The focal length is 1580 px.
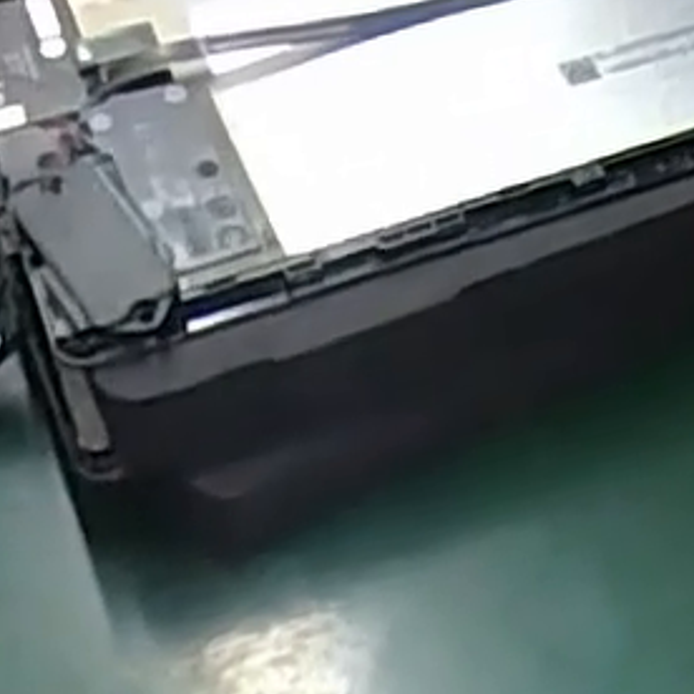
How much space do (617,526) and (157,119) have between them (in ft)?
0.41

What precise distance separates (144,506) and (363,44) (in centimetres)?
10.6

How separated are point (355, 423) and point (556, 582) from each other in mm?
51

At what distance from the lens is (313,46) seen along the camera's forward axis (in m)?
0.33

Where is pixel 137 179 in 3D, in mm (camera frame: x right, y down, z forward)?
(-40, -32, 306)

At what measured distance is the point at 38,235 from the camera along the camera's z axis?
0.985 feet

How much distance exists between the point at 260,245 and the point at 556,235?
5.7 centimetres

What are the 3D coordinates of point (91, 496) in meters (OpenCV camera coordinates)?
(-0.049, 0.029, 0.314)

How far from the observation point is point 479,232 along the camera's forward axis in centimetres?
30.4

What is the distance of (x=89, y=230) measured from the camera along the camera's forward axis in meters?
0.30

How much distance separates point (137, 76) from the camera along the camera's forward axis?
324 mm

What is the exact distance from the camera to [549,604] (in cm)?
31.0

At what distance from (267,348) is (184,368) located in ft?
0.05

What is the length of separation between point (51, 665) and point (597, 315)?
12.7 centimetres

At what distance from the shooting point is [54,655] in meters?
0.31

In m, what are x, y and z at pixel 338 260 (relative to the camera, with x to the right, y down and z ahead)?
(-0.002, -0.016, 0.298)

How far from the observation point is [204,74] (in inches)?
12.81

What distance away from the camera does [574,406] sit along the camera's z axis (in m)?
0.34
